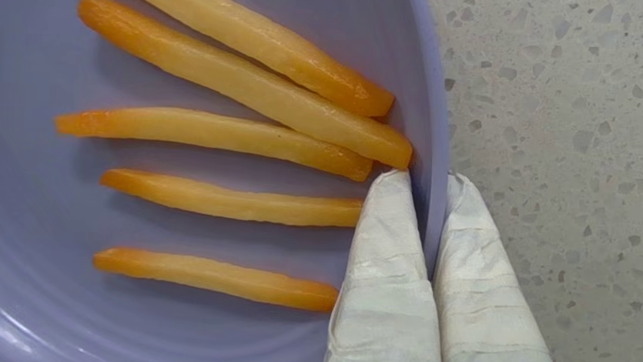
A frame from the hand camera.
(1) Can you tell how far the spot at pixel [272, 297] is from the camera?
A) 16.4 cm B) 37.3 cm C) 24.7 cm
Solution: A
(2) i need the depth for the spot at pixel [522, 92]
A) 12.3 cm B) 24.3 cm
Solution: A
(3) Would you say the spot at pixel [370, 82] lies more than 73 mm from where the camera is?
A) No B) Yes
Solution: B
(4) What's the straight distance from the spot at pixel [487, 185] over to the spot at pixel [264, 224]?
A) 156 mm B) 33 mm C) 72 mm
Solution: C
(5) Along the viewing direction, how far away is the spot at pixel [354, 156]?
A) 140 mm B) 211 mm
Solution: A
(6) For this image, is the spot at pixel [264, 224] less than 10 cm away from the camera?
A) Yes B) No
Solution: B
